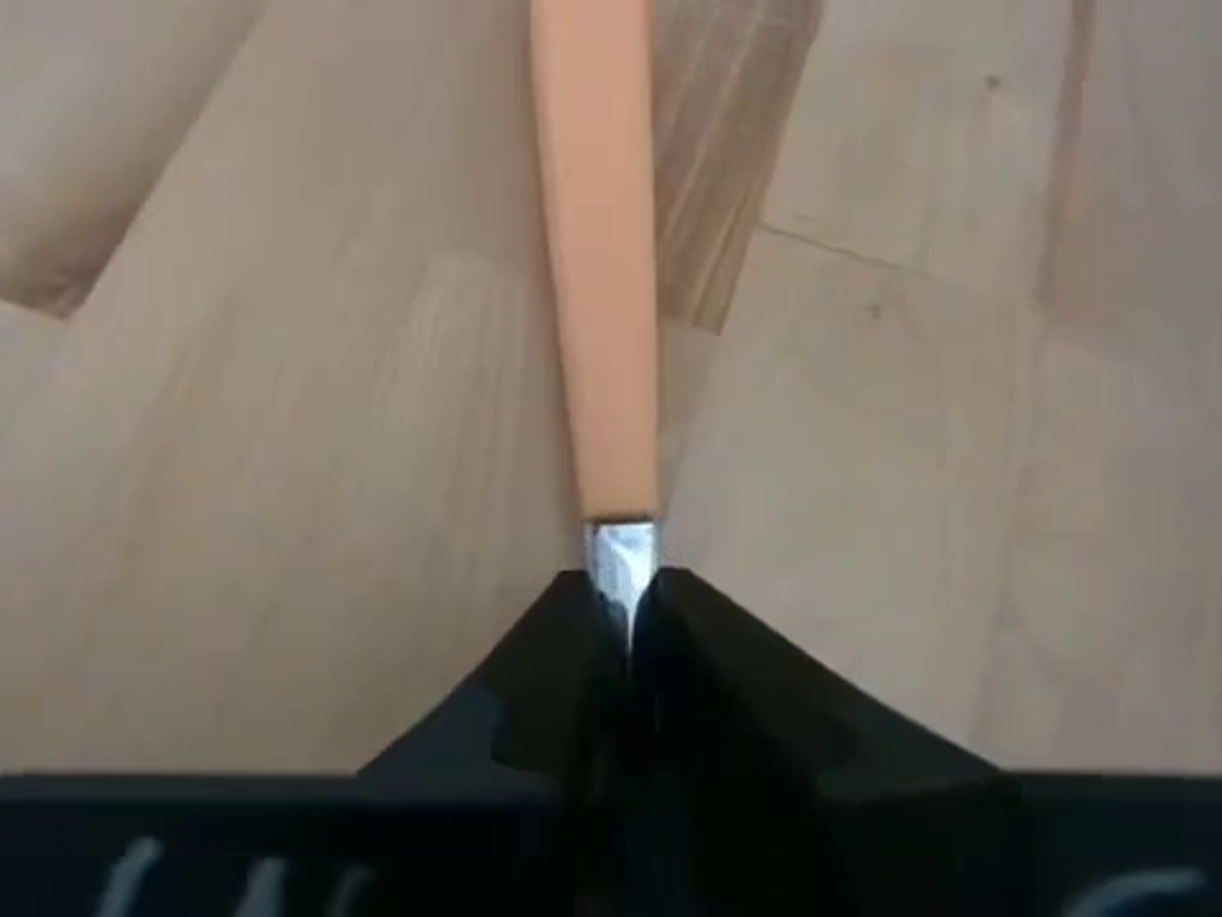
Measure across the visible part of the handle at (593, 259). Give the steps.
True span ≈ 1.3 cm
Opposite edges: (551, 261), (653, 258)
Span in pixels = √((653 - 551)² + (261 - 258)²) = 102 px
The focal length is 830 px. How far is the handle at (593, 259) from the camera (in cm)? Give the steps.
Depth = focal length · true span / span in pixels = 830 · 1.3 / 102 = 10.6 cm
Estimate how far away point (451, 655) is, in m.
0.096
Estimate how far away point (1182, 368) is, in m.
0.115
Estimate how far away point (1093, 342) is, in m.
0.117
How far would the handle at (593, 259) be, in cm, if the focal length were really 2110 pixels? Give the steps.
Depth = focal length · true span / span in pixels = 2110 · 1.3 / 102 = 26.9 cm
